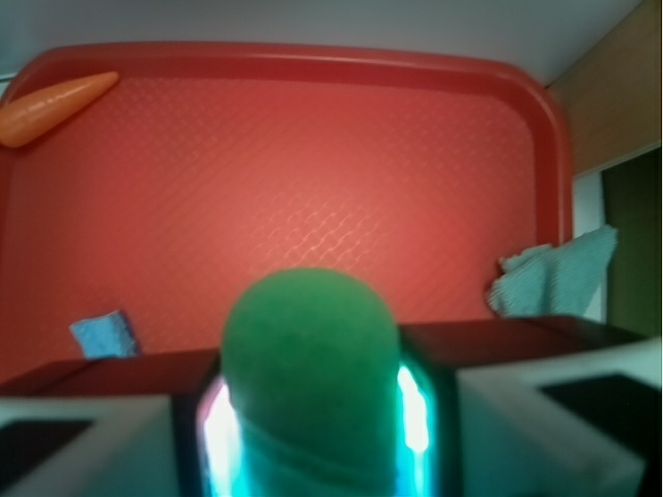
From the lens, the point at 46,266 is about 22.4 centimetres away.
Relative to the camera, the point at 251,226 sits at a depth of 23.0 centimetres.
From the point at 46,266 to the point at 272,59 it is 21.2 centimetres.
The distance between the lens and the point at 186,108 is 23.6 centimetres.
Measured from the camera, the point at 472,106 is 24.1 centimetres away.
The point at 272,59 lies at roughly 23.1 centimetres from the camera.
